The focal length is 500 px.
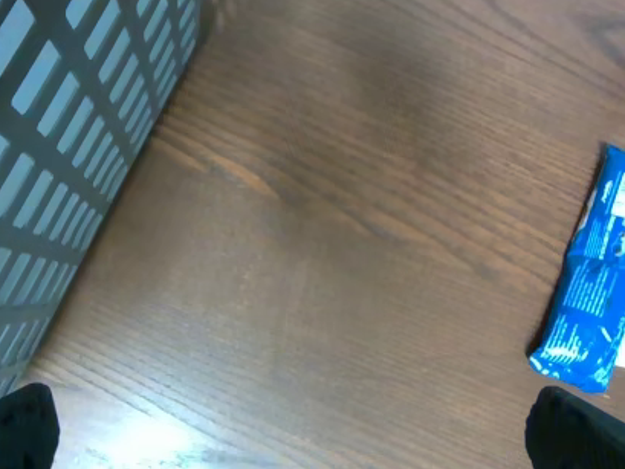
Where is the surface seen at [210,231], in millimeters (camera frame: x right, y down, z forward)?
(-77, -2, 369)

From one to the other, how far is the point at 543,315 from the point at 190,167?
298 millimetres

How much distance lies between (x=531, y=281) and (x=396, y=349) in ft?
0.402

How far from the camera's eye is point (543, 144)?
16.55 inches

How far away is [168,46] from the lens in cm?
31.0

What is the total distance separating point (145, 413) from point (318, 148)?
0.765 ft

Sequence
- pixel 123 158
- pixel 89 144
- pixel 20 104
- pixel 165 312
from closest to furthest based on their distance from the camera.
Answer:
pixel 20 104 < pixel 89 144 < pixel 123 158 < pixel 165 312

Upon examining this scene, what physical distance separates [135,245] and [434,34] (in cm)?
29.9

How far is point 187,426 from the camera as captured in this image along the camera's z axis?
345 millimetres

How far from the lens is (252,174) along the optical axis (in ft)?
1.247

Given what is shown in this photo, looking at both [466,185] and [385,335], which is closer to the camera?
[385,335]

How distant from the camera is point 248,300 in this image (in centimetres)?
36.5

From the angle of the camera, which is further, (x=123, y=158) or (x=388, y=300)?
(x=388, y=300)

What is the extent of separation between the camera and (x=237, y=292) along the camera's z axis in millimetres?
365

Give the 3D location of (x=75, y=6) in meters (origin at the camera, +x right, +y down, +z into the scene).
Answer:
(-0.089, -0.085, 0.181)

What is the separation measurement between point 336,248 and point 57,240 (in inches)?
7.67

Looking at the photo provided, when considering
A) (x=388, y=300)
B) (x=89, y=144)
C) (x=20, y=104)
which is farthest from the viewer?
(x=388, y=300)

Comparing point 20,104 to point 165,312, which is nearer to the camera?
point 20,104

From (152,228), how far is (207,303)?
0.069 metres

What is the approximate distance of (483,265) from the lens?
1.300 ft

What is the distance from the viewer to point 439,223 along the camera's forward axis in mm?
396

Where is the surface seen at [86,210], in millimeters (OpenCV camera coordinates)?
(-143, -15, 306)

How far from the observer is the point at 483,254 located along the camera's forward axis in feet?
1.305
